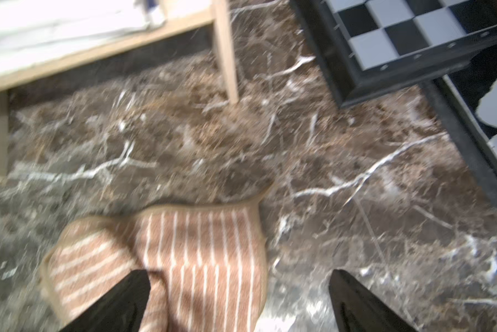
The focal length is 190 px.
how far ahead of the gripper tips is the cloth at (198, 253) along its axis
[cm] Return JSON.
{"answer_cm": 8.6}
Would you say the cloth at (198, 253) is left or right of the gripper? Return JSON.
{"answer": "left"}
